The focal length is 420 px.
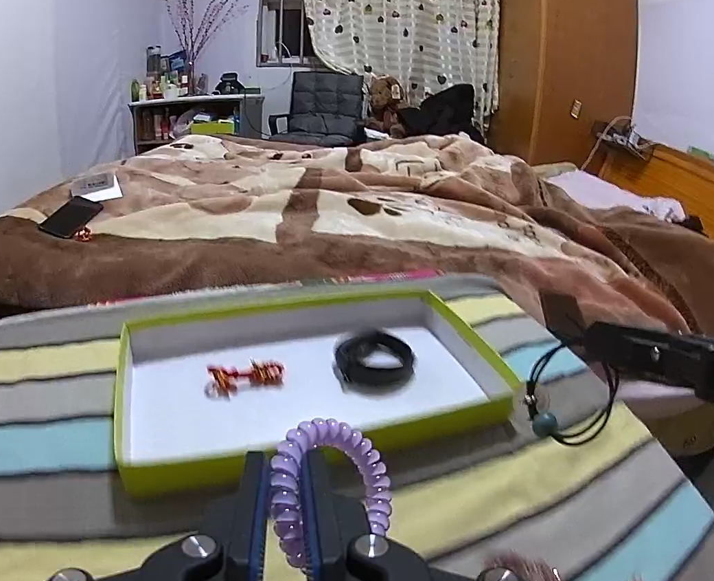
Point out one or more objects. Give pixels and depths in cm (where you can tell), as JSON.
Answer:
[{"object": "teal bead", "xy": [544, 425], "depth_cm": 29.8}, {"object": "black band", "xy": [374, 362]}, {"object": "striped blanket", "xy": [27, 501], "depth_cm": 17.0}, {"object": "purple coil hair tie", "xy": [336, 487]}, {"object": "green box tray", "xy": [213, 428], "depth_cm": 25.6}, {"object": "dark phone", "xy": [70, 217], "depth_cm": 71.2}]

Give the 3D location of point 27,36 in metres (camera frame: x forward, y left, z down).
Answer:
(1.167, 1.314, -1.203)

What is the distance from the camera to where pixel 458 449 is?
27.1 centimetres

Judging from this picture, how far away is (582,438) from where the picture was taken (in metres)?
0.291

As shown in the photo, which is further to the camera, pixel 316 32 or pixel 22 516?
pixel 316 32

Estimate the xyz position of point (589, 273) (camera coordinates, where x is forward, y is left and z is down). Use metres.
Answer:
(0.819, -0.506, -0.053)

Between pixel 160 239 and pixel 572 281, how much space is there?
31.19 inches

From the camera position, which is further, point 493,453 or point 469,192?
point 469,192

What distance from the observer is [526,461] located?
0.874 feet

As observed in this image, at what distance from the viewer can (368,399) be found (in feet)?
0.999

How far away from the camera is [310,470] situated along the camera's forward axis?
102 mm

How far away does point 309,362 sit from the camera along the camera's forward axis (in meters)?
0.336

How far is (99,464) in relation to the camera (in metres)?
0.211

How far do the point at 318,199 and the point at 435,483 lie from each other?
2.579 ft

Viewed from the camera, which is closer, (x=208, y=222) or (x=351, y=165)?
(x=208, y=222)

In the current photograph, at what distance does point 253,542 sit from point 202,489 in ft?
0.557

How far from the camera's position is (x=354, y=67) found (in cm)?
239.3

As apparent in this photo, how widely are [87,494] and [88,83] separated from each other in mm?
2299
